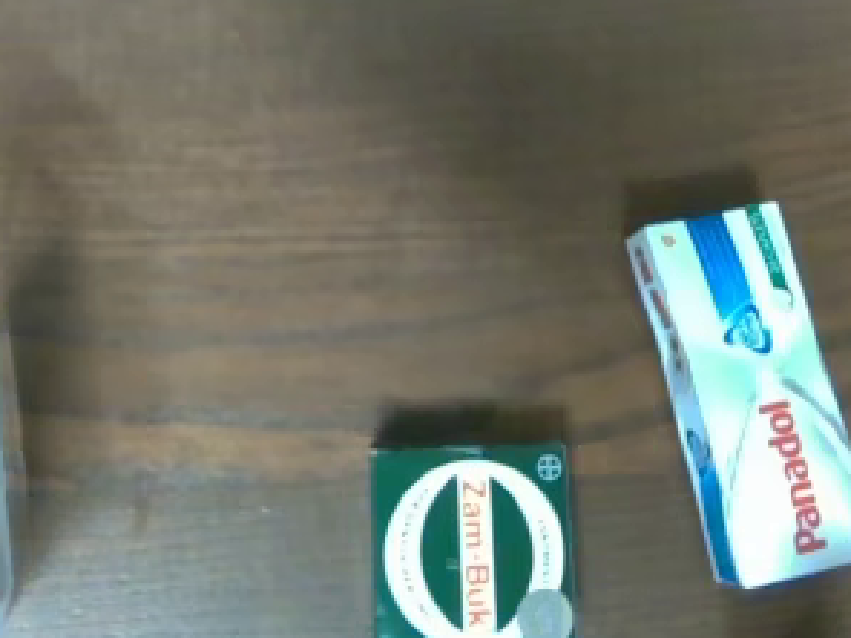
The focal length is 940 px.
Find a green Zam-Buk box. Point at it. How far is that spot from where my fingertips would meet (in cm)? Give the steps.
Where the fingertips would meet: pixel (412, 525), depth ≈ 9.5 cm
Green Zam-Buk box: pixel (470, 504), depth ≈ 29.0 cm
Ahead = object depth − fingertip depth = 29.0 − 9.5 = 19.5 cm
Right of the fingertips ≈ 1.8 cm
Down from the fingertips ≈ 6.5 cm
Straight-line distance = √(ahead² + right² + down²) = √(19.5² + 1.8² + 6.5²) = 20.6 cm
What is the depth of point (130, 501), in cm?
30.6
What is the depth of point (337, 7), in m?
0.361
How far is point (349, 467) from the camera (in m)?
0.315
